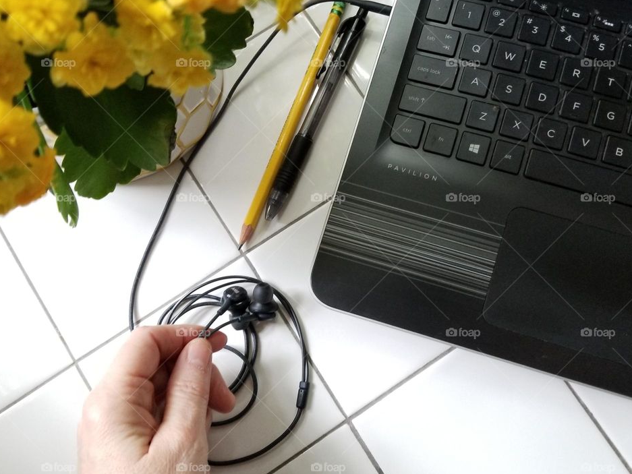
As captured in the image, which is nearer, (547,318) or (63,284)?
(547,318)

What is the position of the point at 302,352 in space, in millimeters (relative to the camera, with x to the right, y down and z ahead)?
(-13, 107, 469)

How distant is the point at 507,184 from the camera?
419mm

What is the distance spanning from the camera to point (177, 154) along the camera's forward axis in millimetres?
478

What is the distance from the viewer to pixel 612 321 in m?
0.41

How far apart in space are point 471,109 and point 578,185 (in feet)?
0.35

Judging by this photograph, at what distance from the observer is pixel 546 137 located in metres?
0.41

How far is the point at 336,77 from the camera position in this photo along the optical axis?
0.50 metres

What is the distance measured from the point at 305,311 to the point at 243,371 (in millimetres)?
79

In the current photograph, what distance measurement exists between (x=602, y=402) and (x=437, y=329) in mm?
181

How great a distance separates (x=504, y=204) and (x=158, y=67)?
303 millimetres

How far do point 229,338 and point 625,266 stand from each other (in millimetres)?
350

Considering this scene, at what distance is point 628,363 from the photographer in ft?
1.33

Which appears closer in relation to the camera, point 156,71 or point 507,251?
point 156,71

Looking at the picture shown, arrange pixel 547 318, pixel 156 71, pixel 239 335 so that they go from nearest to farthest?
pixel 156 71, pixel 547 318, pixel 239 335

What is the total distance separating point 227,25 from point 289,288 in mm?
262

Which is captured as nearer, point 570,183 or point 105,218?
point 570,183

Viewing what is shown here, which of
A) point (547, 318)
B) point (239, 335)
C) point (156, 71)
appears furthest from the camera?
point (239, 335)

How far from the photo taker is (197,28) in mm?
222

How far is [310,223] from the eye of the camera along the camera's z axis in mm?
494

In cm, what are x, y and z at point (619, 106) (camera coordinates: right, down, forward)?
(25, -11, 41)

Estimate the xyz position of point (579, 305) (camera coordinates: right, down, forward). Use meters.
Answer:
(0.21, 0.06, 0.41)

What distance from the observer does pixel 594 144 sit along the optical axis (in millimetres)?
408
